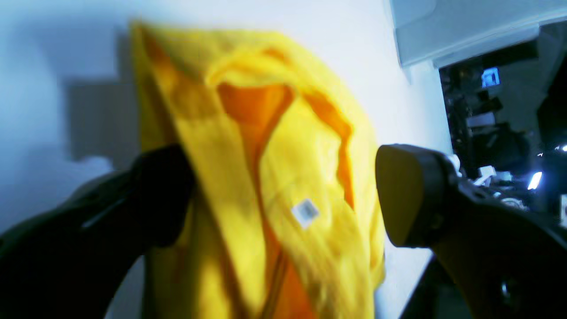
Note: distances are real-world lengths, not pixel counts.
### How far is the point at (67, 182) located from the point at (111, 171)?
1.5 centimetres

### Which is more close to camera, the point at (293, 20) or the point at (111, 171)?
The point at (111, 171)

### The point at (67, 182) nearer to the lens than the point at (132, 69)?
Yes

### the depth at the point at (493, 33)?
37.4 centimetres

